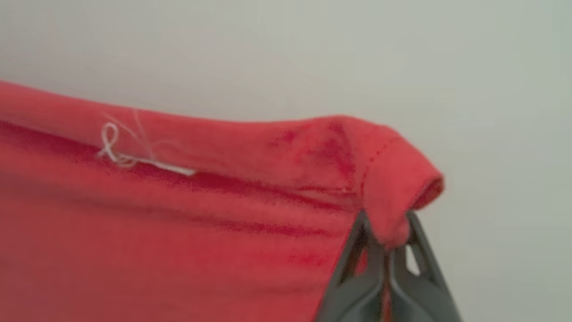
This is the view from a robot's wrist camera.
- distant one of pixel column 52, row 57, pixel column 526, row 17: pixel column 52, row 57
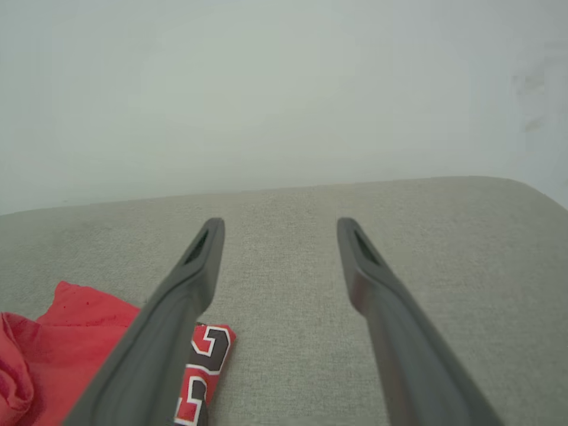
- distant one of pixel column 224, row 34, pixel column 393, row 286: pixel column 224, row 34
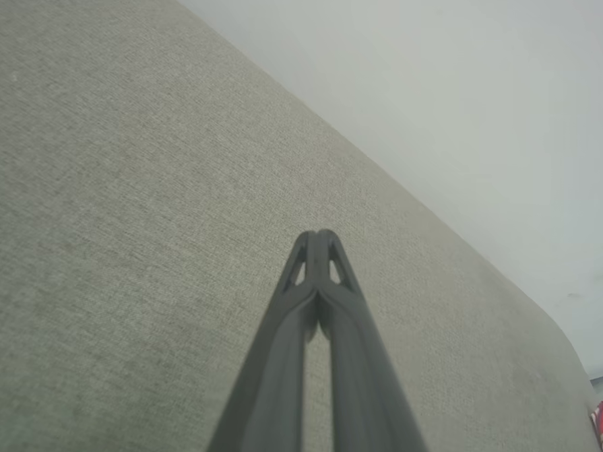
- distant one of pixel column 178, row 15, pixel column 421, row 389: pixel column 178, row 15
